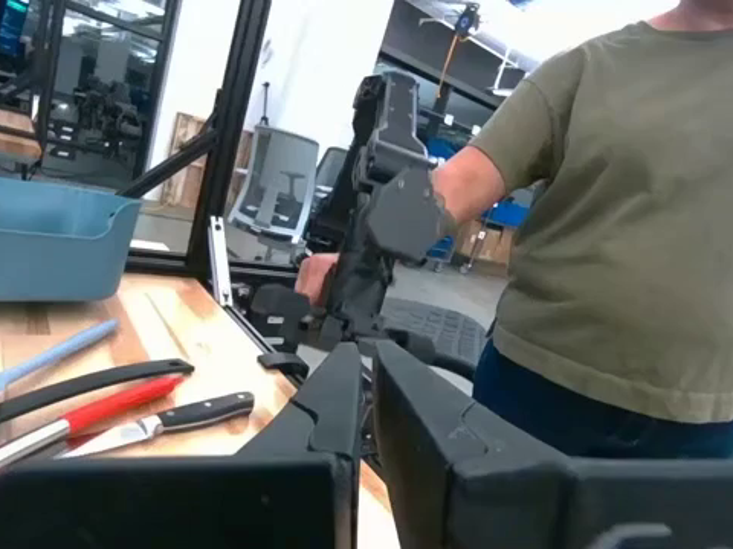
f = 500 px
Of the surface at <712, 327> and the surface at <550, 163>, which has the smaller depth? -> the surface at <712, 327>
Kindly provide the distance between the olive shirt near <642, 229> and the surface at <712, 327>. I need it in cm. -> around 12 cm
What's the z-distance of the surface at <545, 188> from the camera (cm)? -> around 64 cm
